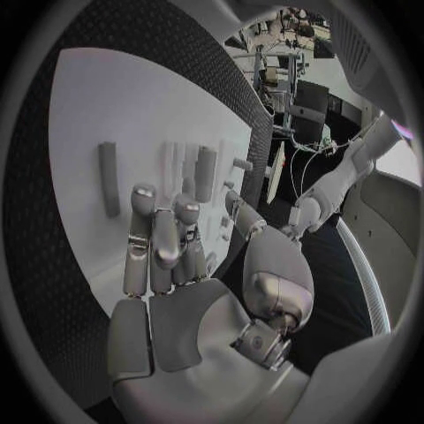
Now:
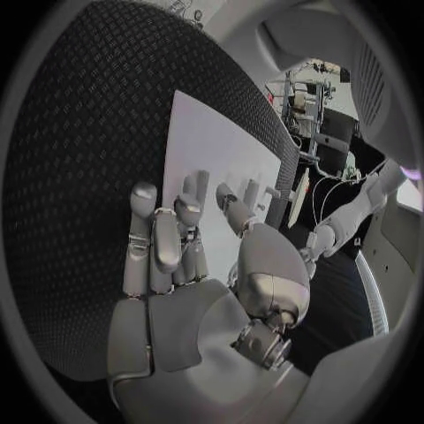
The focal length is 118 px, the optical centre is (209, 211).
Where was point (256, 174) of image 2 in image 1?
[216, 142]
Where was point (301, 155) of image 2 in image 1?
[275, 129]
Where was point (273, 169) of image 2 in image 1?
[243, 138]
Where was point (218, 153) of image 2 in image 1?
[141, 112]
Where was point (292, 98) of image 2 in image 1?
[264, 72]
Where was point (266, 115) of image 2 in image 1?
[224, 67]
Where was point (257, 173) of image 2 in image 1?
[218, 140]
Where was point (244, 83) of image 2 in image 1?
[184, 23]
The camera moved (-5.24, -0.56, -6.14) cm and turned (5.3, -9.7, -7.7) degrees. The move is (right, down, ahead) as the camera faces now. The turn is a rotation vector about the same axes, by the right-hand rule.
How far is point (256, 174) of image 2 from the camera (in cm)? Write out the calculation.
In image 1: (216, 142)
Lens distortion: too large to triangulate
Depth ≈ 25.7 cm
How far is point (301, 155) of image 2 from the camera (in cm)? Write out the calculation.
In image 1: (275, 129)
Lens distortion: too large to triangulate
Depth ≈ 92.3 cm
